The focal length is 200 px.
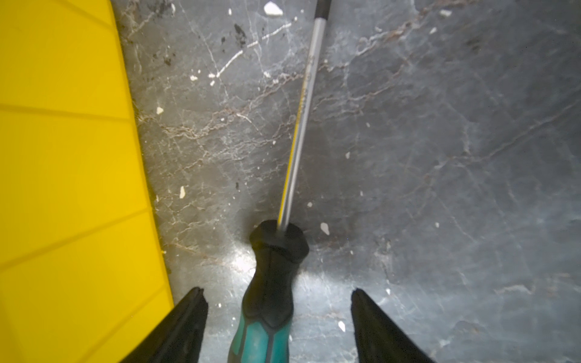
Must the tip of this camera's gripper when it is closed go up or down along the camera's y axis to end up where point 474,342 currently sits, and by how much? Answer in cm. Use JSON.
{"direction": "down", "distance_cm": 3.0}

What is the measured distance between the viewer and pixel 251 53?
102 millimetres

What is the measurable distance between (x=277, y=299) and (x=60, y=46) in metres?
0.135

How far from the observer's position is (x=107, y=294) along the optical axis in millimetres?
92

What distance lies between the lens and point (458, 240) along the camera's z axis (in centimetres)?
10.1

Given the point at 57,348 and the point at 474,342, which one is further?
the point at 474,342

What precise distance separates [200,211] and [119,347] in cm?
6.8

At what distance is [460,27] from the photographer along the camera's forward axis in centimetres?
8.6

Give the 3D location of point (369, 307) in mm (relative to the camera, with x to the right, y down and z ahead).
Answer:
(34, 46, 79)

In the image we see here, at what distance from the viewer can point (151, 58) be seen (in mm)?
111

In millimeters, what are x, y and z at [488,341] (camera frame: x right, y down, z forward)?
(109, 79, 108)

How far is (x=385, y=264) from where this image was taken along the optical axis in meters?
0.109

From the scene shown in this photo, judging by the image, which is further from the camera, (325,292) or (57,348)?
(325,292)

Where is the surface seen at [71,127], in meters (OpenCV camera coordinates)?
(-0.087, -0.021, 0.083)

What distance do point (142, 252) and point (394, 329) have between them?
0.125m

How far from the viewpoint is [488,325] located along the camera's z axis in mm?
106

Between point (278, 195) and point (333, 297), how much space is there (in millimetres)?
64

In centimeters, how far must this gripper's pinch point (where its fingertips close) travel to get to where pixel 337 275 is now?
3.6

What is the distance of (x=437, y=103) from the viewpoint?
92 millimetres

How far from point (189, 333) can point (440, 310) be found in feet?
0.408

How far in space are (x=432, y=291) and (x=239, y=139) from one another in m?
0.128

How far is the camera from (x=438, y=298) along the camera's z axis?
0.108 metres

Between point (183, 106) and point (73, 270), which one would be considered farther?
point (183, 106)

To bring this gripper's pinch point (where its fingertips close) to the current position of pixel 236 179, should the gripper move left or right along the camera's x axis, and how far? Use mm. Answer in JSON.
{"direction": "left", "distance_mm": 27}

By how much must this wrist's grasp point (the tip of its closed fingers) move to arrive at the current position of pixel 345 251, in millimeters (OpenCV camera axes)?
(33, -15, 16)
